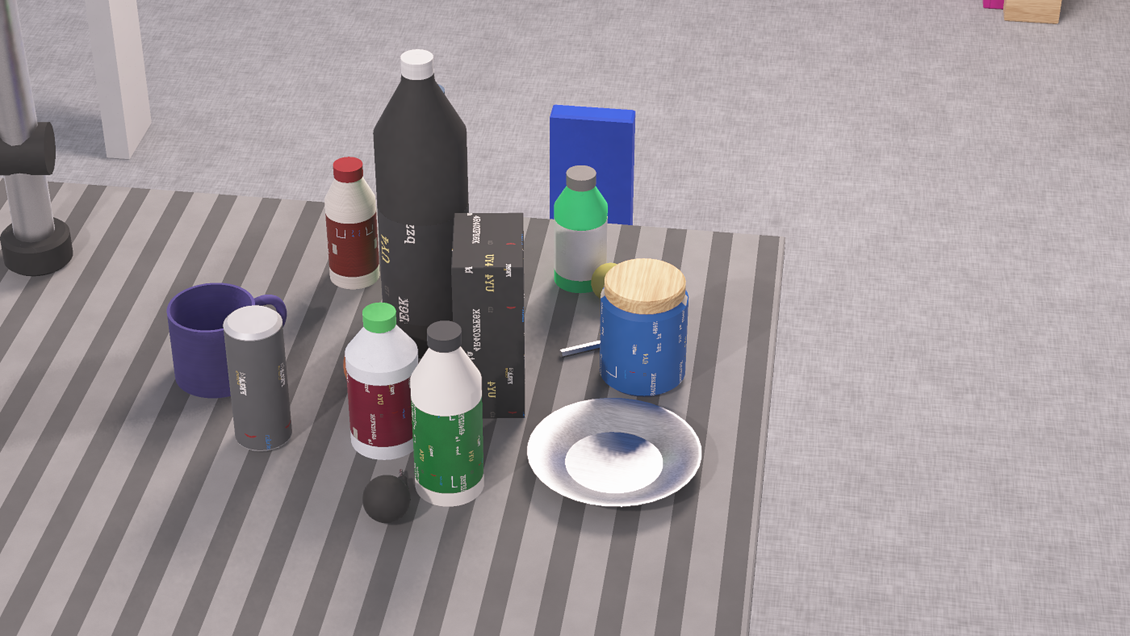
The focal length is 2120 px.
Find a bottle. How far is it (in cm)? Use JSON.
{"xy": [380, 385], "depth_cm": 190.7}
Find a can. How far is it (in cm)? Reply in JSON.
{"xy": [257, 378], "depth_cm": 191.2}
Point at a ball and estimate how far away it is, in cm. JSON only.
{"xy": [386, 499], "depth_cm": 185.5}
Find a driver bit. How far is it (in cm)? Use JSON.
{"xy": [579, 349], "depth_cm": 209.1}
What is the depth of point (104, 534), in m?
1.868
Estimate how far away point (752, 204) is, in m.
3.654
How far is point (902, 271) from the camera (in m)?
3.483
